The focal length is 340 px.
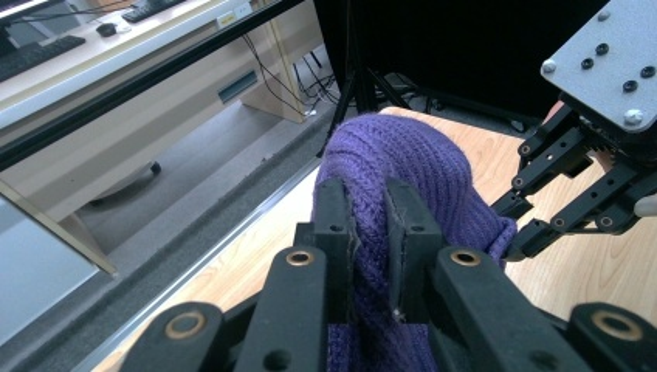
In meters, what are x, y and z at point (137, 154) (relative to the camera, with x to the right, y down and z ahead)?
(-0.737, -0.121, 1.295)

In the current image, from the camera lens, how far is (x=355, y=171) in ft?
0.356

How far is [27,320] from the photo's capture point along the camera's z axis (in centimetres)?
119.5

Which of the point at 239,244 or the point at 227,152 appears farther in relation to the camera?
the point at 227,152

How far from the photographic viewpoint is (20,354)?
115.9 centimetres

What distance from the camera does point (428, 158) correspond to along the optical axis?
12.4 cm

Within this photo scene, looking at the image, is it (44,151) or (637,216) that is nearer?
(637,216)

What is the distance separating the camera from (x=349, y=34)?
1.387 m

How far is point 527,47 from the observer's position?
1.219 m

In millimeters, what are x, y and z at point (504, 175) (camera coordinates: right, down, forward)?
(288, -15, 543)

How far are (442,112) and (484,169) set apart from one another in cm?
125.5

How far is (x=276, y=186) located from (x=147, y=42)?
2.420 ft

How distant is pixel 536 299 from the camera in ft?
1.303

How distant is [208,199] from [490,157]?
130.3 cm

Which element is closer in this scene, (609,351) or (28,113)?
(609,351)

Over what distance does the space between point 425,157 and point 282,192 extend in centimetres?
138.6

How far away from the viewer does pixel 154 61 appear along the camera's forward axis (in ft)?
3.925

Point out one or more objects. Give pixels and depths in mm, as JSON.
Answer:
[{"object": "knit", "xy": [372, 256], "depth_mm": 92}]
